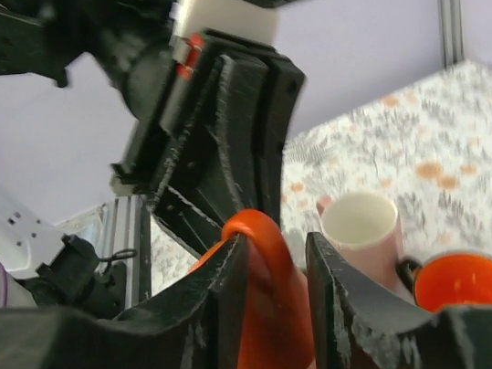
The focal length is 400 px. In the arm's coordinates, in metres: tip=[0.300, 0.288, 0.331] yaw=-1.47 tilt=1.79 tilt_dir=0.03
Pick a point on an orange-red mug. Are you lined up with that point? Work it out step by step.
Orange-red mug: pixel (276, 358)
Going straight down, the gripper lands: below the picture
Offset right in the picture ≈ -0.007 m
Offset up in the picture ≈ -0.033 m, ignoring height (the point only appears above the landing spot because of the viewpoint)
Picture right, in the arm's axes = (cos(yaw), sin(yaw)) = (cos(-1.47), sin(-1.47)) = (0.101, -0.995)
Picture up, in the arm's axes = (-sin(yaw), cos(yaw)) = (0.995, 0.101)
Move = offset right × picture right + offset up × picture up = -0.007 × (0.101, -0.995) + (-0.033) × (0.995, 0.101) = (-0.034, 0.004) m
Target = tip + move = (0.300, 0.288) + (-0.034, 0.004) = (0.266, 0.292) m
Distance to move = √((-0.034)² + 0.004²) = 0.034 m
Lined up (within 0.02 m)? 0.034 ≥ 0.02, so no
